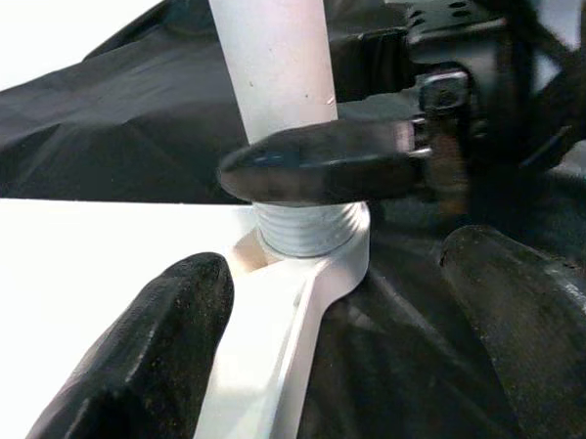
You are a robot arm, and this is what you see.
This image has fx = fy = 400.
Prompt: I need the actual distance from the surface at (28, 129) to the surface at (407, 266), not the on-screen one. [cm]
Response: 37.0 cm.

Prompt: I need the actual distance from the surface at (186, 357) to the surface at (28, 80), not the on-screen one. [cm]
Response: 55.0 cm.

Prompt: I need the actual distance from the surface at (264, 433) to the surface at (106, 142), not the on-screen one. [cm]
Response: 29.6 cm.

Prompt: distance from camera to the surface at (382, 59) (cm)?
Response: 16.5 cm.

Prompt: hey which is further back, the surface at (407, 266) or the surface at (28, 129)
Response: The surface at (28, 129).

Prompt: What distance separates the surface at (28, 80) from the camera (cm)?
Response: 48.7 cm.

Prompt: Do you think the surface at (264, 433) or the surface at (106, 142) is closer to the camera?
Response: The surface at (264, 433).

